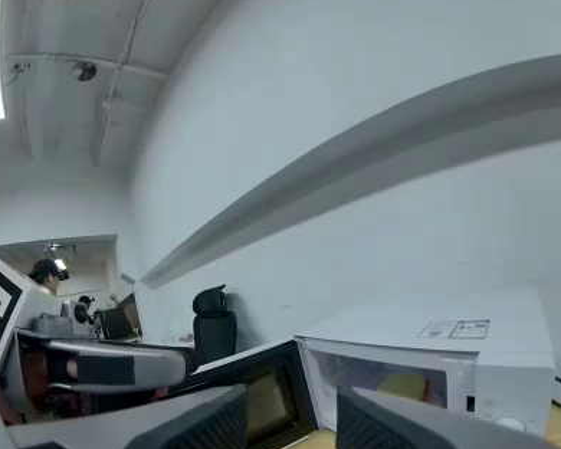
The spot at pixel 222,248 appears at a camera distance of 53 inches.
From the spot at pixel 183,193 to the spot at pixel 179,112 it is 28 inches.
The segment joining the spot at pixel 262,439 and the spot at pixel 135,397 has a length of 14 inches.
Weighing the spot at pixel 387,235 against the spot at pixel 262,439 for camera distance, the nearer is the spot at pixel 262,439.
The spot at pixel 183,193 lies at roughly 56 inches from the camera.
